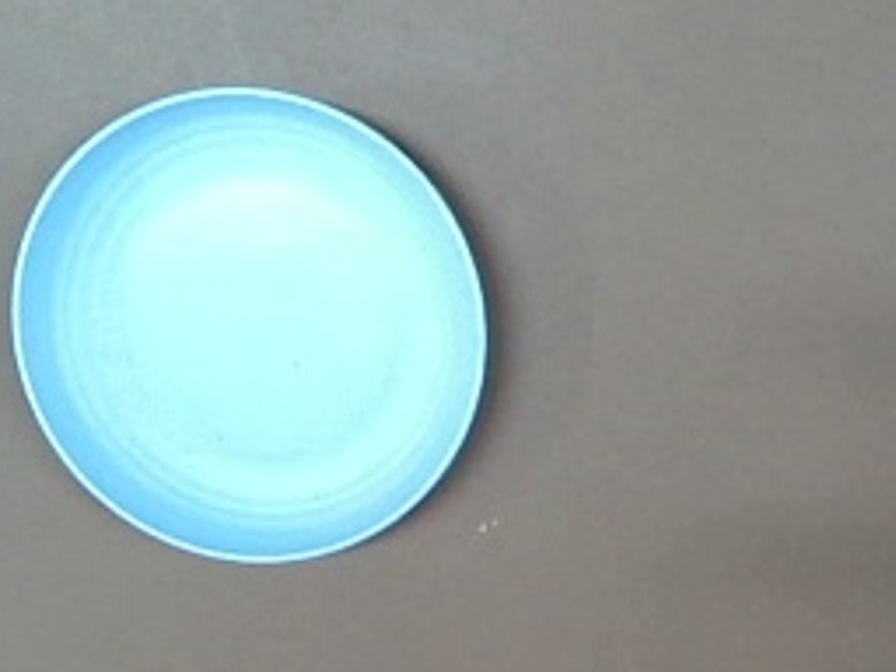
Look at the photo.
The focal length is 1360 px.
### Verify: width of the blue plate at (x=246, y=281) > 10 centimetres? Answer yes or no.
yes

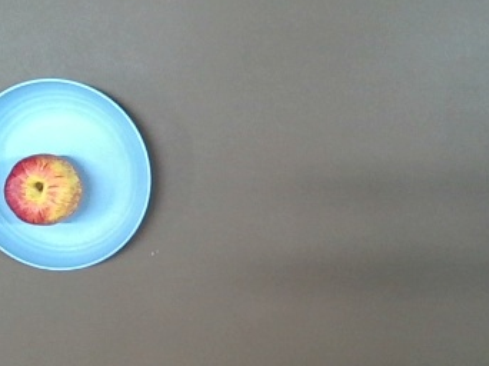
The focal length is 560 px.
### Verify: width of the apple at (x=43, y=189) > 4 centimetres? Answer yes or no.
yes

